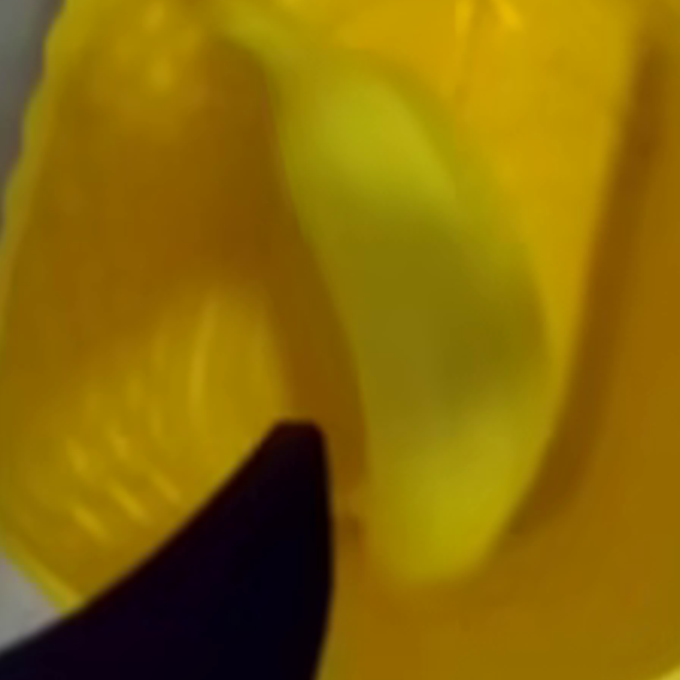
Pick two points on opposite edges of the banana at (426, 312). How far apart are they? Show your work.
True span ≈ 16.3 cm
Opposite edges: (354, 56), (493, 546)
Apparent span = √((493 - 354)² + (546 - 56)²) = 509 px
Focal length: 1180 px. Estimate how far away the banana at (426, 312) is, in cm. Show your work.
Depth = focal length × true span / apparent span = 1180 × 16.3 / 509 = 37.8 cm
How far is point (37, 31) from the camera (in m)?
0.376
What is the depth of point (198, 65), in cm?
34.3
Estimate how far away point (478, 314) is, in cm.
36.1
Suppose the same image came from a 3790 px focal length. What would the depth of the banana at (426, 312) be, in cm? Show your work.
Depth = focal length × true span / apparent span = 3790 × 16.3 / 509 = 121.4 cm
